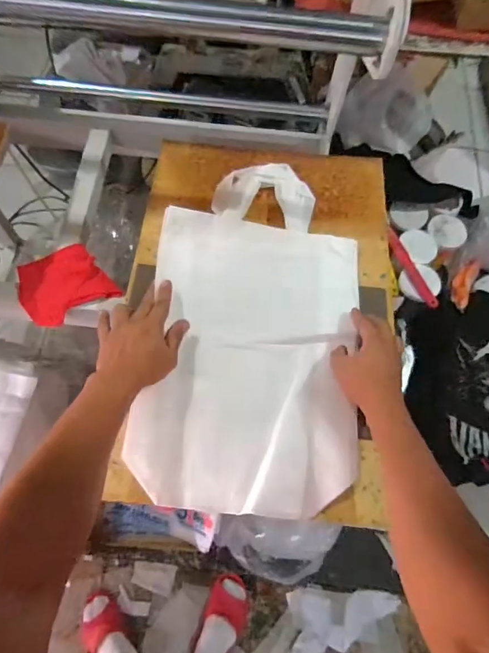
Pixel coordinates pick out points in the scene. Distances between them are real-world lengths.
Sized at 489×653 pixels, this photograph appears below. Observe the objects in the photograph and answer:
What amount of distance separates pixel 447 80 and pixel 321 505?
6.903 ft

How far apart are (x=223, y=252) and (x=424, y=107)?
1196 mm

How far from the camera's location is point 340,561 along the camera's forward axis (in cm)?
126.8

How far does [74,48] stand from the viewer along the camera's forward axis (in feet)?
5.218

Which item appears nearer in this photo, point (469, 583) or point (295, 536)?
point (469, 583)

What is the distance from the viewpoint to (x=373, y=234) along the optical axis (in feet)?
2.336

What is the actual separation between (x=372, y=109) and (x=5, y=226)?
1.292 meters

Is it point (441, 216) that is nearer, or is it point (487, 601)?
point (487, 601)

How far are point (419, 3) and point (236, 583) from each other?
157.4 cm

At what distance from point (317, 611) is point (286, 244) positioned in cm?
114.2

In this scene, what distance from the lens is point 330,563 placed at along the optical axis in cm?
127.0

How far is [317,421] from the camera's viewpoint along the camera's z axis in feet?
1.845

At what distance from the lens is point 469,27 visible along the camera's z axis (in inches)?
38.36

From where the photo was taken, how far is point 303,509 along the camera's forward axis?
20.78 inches

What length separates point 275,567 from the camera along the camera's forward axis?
119.8cm

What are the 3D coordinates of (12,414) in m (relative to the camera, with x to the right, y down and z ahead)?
(-0.423, 0.160, 0.758)

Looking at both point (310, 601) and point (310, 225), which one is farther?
point (310, 601)

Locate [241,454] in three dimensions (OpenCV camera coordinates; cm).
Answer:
(-0.4, 16.6, 55.1)

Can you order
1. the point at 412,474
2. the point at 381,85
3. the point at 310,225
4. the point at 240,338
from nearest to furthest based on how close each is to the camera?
the point at 412,474 → the point at 240,338 → the point at 310,225 → the point at 381,85

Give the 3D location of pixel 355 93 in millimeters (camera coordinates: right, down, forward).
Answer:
(391, -820, 1533)

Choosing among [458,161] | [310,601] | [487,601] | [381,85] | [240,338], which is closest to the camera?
[487,601]

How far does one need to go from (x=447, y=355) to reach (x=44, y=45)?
80.38 inches

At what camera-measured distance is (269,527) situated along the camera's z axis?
3.485 ft
